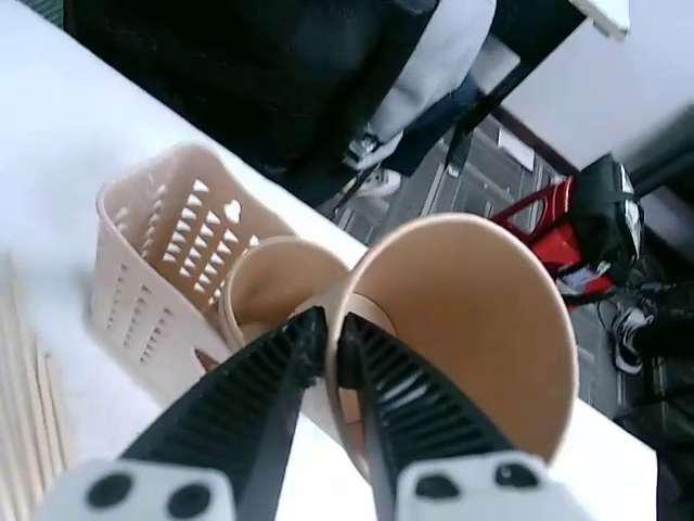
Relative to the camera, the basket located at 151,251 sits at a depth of 34 centimetres.
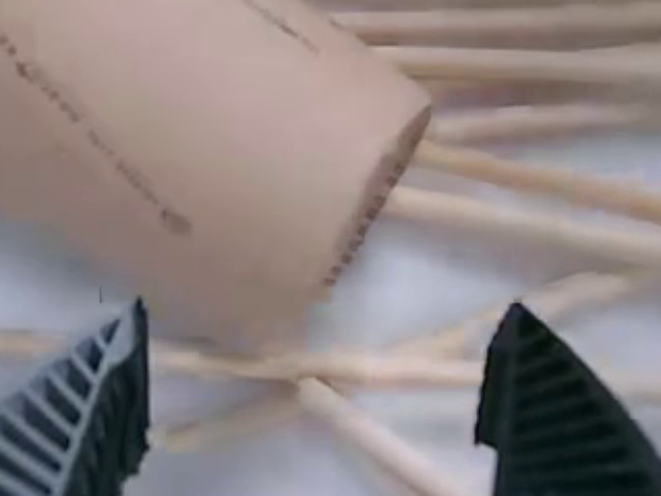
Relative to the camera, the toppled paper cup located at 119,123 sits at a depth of 12 centimetres.
